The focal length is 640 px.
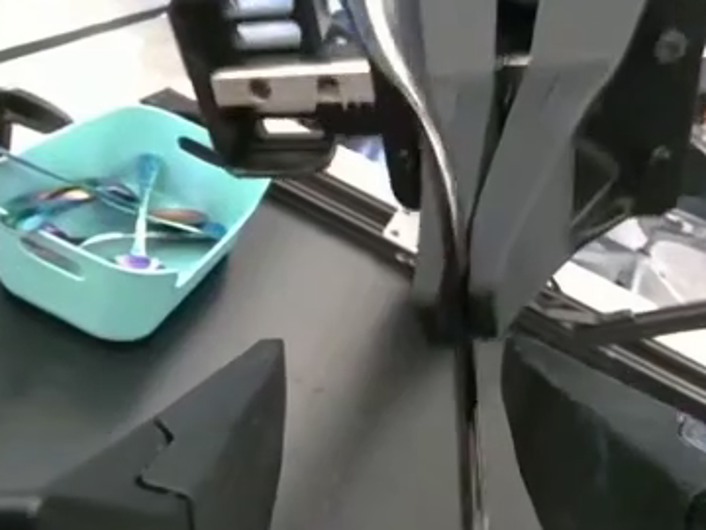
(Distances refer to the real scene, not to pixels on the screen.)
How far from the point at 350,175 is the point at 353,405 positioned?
1.071ft

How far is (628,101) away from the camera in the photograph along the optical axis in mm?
131

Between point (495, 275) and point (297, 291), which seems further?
point (297, 291)

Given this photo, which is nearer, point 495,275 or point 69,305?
point 495,275

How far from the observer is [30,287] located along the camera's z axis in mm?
403

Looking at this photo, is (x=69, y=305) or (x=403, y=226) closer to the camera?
(x=69, y=305)

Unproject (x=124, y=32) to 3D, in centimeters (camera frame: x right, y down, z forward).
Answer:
(-104.7, -106.3, 285.6)

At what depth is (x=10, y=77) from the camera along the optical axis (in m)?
2.216

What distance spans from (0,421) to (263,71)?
29.4 cm

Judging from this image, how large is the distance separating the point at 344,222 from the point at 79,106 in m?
1.948

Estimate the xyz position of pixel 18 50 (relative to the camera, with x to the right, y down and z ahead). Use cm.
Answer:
(-128.9, -82.7, 238.9)

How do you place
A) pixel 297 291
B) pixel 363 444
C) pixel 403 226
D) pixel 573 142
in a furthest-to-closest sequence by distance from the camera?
pixel 403 226, pixel 297 291, pixel 363 444, pixel 573 142

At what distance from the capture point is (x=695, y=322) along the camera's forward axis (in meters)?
0.583

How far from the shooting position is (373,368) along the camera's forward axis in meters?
0.500

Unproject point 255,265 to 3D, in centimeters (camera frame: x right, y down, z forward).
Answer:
(-8.4, 0.1, 54.7)

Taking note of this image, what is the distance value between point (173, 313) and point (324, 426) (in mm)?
140

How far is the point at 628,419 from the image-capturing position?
0.248 feet

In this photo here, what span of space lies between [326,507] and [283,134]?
10.89 inches

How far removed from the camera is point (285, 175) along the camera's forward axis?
0.606ft

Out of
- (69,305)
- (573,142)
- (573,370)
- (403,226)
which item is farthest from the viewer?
(403,226)

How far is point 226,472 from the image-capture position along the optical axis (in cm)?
6.9

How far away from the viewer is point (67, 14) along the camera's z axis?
2.790 meters

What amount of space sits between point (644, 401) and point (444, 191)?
4.6cm
